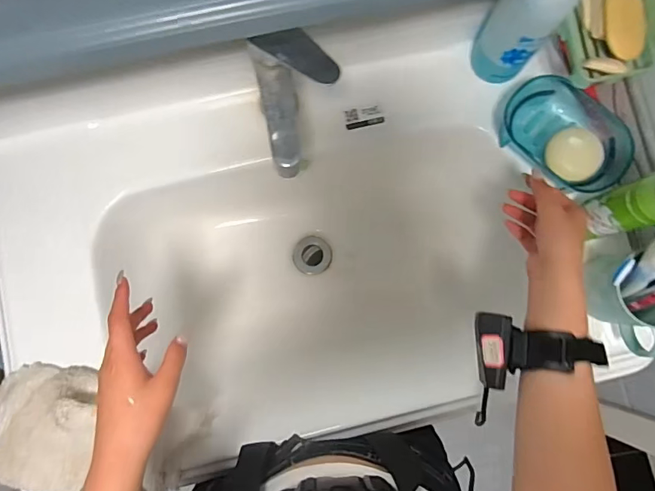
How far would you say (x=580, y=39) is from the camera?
0.506 m

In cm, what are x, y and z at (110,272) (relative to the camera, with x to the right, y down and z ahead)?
(-28.3, 3.5, 58.9)

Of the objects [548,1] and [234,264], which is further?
[234,264]

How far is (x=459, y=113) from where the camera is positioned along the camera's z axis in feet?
2.104

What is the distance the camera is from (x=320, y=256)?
72.4 cm

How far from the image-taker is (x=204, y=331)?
67.8 centimetres

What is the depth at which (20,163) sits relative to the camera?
54.8 centimetres

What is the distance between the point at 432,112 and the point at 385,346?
36.1 centimetres

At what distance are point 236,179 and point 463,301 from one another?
15.17 inches

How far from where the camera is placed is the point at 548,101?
56.9 cm

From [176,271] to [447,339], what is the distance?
41.6 cm

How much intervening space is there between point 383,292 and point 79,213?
446 mm

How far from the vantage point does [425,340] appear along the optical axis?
700mm

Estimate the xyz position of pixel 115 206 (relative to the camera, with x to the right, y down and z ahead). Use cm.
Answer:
(-27.6, -5.0, 58.7)

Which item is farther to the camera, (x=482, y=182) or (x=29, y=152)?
(x=482, y=182)

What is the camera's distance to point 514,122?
556 mm

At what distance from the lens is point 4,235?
549 millimetres

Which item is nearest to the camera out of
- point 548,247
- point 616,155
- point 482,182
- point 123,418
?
point 123,418

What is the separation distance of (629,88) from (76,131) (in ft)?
2.233

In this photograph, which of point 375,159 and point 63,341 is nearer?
point 63,341

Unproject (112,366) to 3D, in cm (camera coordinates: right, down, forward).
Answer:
(-18.0, 10.1, 37.8)

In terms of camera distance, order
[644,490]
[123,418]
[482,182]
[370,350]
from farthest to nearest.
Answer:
[644,490], [370,350], [482,182], [123,418]

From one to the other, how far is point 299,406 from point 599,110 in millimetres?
548
